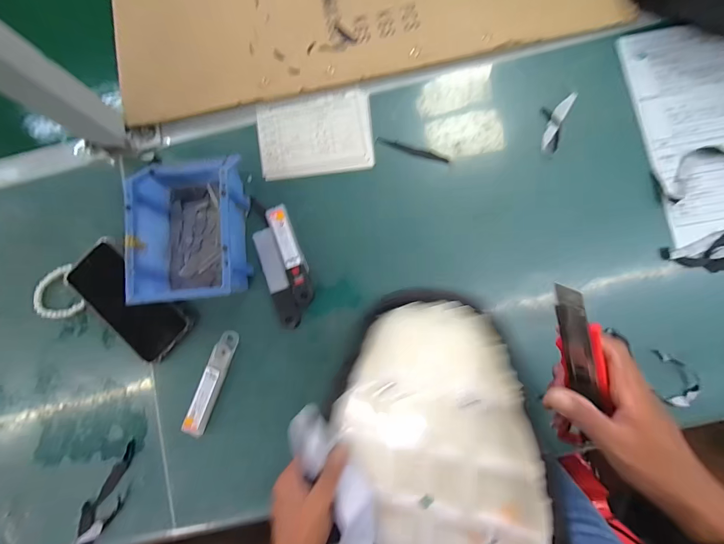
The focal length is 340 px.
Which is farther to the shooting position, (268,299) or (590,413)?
(268,299)

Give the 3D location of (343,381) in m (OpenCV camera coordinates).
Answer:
(-0.017, 0.104, 0.329)

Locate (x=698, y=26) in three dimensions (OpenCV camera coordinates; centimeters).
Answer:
(43.5, -31.6, 44.5)

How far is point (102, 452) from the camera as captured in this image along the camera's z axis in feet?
1.42

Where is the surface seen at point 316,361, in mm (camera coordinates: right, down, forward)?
(-57, 114, 438)

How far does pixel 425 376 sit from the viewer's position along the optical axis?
0.32m

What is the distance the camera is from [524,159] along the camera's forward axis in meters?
0.44

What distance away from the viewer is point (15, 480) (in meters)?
0.43

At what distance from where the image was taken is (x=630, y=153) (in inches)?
17.27

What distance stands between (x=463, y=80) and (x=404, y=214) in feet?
0.64

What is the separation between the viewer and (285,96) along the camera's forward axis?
46.3cm

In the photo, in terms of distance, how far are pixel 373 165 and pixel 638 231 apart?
1.121 feet

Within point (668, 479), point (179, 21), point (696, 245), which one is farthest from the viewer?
point (179, 21)

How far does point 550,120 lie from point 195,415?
582 millimetres

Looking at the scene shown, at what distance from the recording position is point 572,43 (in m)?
0.45

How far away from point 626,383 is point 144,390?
0.51 meters

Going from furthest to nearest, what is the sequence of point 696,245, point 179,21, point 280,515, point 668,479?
point 179,21 > point 696,245 > point 280,515 > point 668,479

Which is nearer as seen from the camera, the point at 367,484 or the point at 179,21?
the point at 367,484

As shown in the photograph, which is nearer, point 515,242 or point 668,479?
point 668,479

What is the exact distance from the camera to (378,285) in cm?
44.6

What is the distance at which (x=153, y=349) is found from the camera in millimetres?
429

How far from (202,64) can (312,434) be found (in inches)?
19.37

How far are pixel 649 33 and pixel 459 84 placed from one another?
0.834 ft
